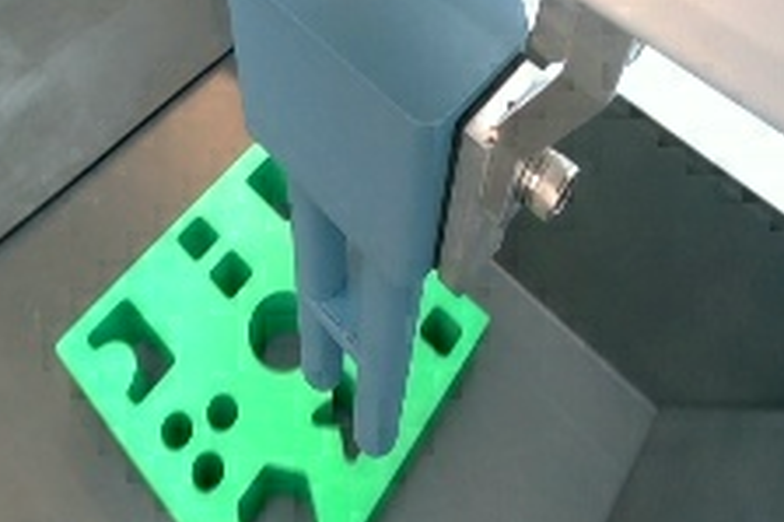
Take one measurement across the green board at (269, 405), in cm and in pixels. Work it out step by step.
Actual size: about 23.5 cm
Edges: (110, 290), (388, 491)
Size in the image = sqrt((388 - 110)^2 + (491 - 290)^2) = 343 px
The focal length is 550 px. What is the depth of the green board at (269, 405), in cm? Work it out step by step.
Depth = focal length * actual size / size in the image = 550 * 23.5 / 343 = 37.7 cm
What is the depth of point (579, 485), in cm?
41.3
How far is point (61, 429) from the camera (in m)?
0.420
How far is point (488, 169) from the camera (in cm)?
11.2
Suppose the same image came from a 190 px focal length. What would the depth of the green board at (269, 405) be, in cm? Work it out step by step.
Depth = focal length * actual size / size in the image = 190 * 23.5 / 343 = 13.0 cm
